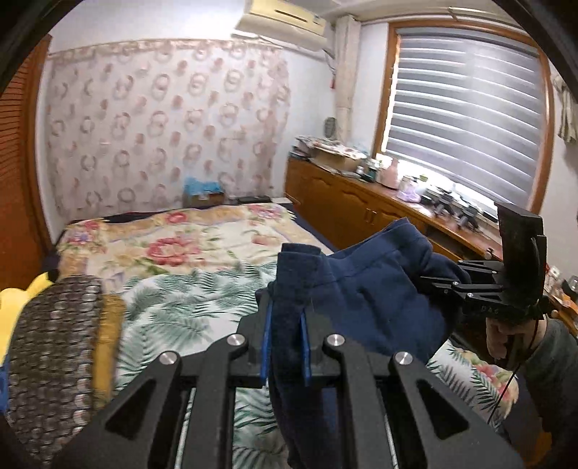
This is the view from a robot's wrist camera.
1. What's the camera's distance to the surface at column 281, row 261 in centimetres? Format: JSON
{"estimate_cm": 11}
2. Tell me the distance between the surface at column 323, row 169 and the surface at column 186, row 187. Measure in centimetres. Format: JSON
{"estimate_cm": 119}
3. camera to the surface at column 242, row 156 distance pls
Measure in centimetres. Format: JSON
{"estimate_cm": 191}
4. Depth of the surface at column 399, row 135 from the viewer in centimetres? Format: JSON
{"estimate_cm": 159}
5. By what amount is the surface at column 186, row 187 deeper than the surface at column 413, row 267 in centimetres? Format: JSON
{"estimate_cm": 153}
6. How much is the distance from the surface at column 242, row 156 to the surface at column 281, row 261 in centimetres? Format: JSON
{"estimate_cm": 200}
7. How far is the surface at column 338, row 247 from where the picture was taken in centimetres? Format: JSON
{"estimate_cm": 181}
